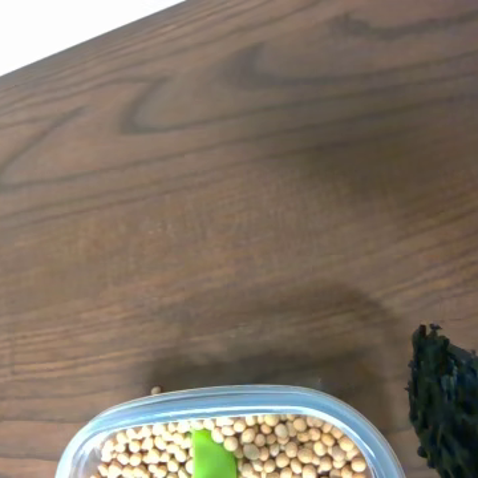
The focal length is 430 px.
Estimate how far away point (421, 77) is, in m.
0.271
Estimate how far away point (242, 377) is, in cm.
26.4
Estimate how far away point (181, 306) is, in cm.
28.8
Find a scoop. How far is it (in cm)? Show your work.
Pixel: (215, 456)
Endpoints: (195, 454), (232, 453)
Span in the image = sqrt((232 - 195)^2 + (454 - 453)^2) = 37 px
Physical span ≈ 1.9 cm
Distance = focal length * physical span / span in the image = 430 * 1.9 / 37 = 22.1 cm
